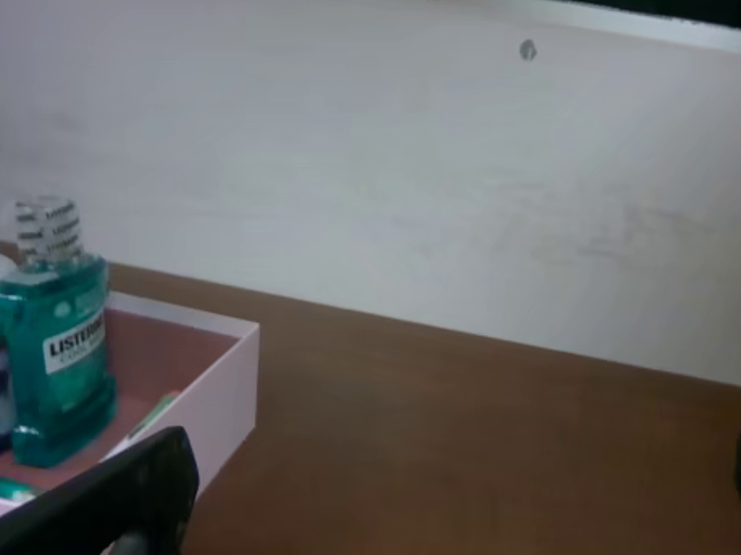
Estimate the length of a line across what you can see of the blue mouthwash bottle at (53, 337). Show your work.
Actual size ≈ 17.8 cm
Edge pixels: (43, 197), (62, 461)
Size in pixels = √((62 - 43)² + (461 - 197)²) = 265 px
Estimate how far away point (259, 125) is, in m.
0.61
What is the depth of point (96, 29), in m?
0.60
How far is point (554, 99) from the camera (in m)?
0.56
